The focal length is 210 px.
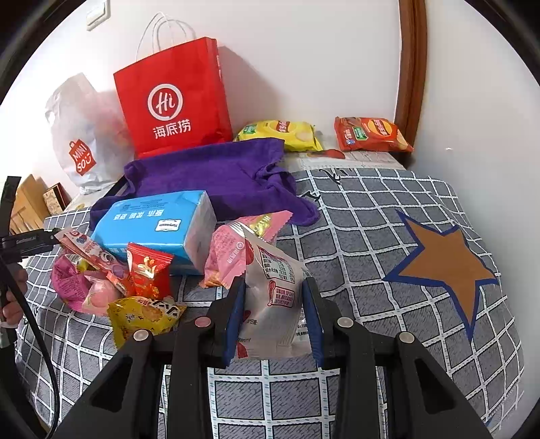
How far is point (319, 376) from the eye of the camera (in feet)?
0.41

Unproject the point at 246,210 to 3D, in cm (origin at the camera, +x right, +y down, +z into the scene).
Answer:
(-3.4, -2.4, 25.6)

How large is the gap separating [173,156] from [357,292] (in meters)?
0.44

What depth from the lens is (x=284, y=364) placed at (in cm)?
13.6

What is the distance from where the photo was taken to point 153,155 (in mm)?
407

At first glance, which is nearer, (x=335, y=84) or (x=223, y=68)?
(x=223, y=68)

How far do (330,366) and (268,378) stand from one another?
91 mm

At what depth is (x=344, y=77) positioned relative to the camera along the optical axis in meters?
0.39

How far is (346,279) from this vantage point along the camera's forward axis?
0.19 metres

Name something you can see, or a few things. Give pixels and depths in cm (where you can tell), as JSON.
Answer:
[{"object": "purple towel", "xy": [216, 178], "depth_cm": 35.2}, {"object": "brown star", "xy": [449, 263], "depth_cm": 18.0}, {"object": "red packet", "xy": [148, 270], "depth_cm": 16.2}, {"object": "blue tissue pack", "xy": [155, 226], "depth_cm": 18.5}, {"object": "white Miniso bag", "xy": [80, 142]}, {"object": "red paper bag", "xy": [172, 98], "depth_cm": 32.3}]

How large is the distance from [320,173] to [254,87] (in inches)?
11.36

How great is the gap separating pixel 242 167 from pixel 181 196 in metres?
0.17

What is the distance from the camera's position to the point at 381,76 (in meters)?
0.38

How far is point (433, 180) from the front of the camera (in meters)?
0.32

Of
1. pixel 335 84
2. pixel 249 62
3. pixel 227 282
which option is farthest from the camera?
pixel 335 84

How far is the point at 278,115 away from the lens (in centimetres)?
46.7

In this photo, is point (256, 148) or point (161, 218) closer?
point (161, 218)

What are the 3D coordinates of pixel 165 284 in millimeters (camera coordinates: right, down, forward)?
(-103, 52, 173)
